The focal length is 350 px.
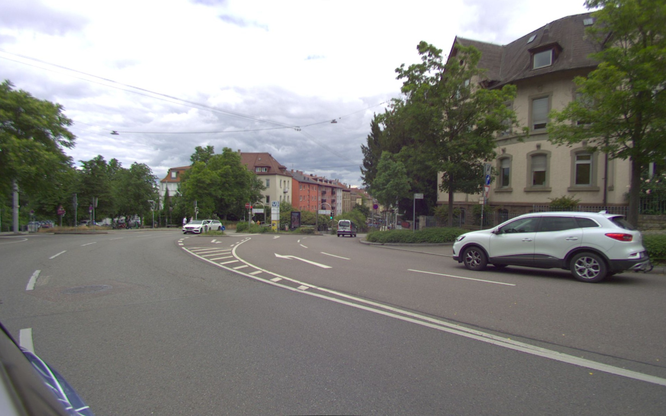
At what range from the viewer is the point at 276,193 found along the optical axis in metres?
78.0

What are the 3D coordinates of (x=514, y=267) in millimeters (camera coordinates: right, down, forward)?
(5033, 1576, 9303)

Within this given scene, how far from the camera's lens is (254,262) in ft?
38.4

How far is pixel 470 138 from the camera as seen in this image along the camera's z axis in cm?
1828

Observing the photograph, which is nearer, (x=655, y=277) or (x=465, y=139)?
(x=655, y=277)

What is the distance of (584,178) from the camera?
25.3 metres

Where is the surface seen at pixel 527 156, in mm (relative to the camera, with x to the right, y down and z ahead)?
(13190, -3236, 22867)

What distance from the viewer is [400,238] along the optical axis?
70.8 feet

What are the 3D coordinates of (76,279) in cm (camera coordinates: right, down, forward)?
(-605, 171, 834)

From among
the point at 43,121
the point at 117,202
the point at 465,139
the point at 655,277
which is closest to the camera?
the point at 655,277

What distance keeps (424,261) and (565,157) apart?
1460 centimetres

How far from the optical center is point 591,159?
2098 cm

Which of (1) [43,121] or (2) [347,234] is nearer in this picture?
(1) [43,121]

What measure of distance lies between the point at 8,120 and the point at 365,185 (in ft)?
92.5

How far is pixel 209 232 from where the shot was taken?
31.7 metres

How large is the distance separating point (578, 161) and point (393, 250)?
42.4 feet

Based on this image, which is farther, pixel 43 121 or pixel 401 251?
pixel 43 121

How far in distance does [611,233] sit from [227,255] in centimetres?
1253

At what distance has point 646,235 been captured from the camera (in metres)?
7.08

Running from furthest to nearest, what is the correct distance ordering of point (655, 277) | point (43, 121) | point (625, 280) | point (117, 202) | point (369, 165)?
point (117, 202) → point (369, 165) → point (43, 121) → point (625, 280) → point (655, 277)

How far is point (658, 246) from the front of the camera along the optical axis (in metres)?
6.92

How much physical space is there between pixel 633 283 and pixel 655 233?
107 cm

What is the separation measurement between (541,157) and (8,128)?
118 feet
